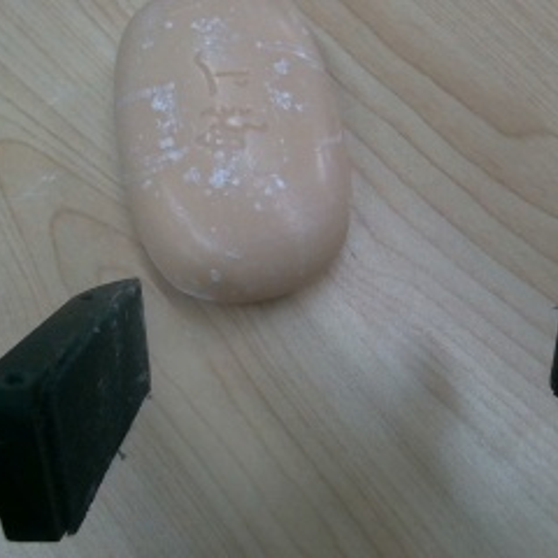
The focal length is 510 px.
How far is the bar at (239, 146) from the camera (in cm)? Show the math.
Actual size ≈ 5.5 cm
Edge pixels: (120, 163), (339, 132)
Apparent size = sqrt((339 - 120)^2 + (163 - 132)^2) = 221 px
Depth = focal length * actual size / apparent size = 510 * 5.5 / 221 = 12.7 cm
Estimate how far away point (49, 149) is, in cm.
14.7
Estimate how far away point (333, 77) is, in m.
0.16
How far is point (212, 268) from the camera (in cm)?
11.8
